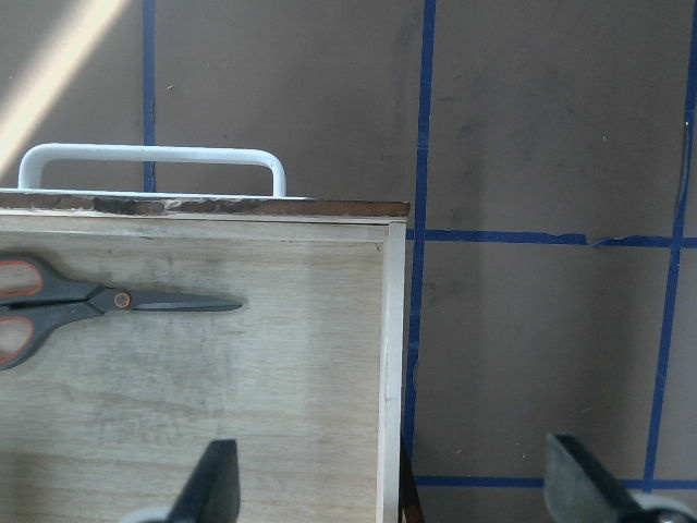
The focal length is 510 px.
- Is the white handle at (45,153) sitting left or right of the fingertips?
1: left
2: right
- 1
- Give the depth of the white handle at (45,153) relative to the camera.
1: 0.100 metres
2: 0.551 metres
3: 0.177 metres
4: 0.312 metres
- 4
- Looking through the gripper camera, what's the vertical distance between the gripper's aim line and the white handle at (45,153)?
1: up by 0.110 metres
2: down by 0.110 metres
- 1
